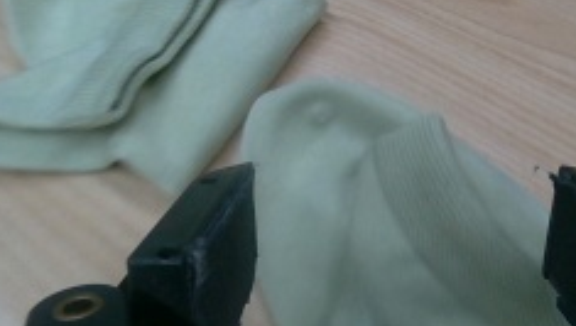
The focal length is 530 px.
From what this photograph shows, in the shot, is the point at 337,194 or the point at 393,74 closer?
the point at 337,194

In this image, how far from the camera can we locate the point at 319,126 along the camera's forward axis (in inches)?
5.42

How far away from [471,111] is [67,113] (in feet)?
0.37

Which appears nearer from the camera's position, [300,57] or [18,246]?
[18,246]

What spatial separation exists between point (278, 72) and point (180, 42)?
0.03m

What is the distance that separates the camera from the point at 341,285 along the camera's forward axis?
4.36 inches

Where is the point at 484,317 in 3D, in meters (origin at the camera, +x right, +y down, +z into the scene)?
(0.038, 0.030, 0.099)

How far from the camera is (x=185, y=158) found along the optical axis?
0.471 ft

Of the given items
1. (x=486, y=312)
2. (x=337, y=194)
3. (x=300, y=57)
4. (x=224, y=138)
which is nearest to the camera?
(x=486, y=312)

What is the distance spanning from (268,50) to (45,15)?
0.08m

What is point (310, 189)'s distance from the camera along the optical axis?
12.9 centimetres

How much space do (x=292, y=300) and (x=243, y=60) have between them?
0.241ft

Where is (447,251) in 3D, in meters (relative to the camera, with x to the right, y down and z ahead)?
(0.033, 0.018, 0.105)

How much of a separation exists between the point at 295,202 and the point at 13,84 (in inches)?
3.45

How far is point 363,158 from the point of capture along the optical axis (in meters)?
0.13

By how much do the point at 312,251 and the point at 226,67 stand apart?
63mm

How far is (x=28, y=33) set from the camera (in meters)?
0.18

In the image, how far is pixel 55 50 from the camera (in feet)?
0.58

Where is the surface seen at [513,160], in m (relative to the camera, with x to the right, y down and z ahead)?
(0.064, -0.001, 0.144)

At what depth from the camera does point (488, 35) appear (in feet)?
0.55

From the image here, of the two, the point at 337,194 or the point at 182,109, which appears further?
the point at 182,109

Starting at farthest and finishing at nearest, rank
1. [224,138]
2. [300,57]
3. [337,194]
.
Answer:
[300,57] > [224,138] > [337,194]

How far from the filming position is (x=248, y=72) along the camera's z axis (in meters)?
0.15
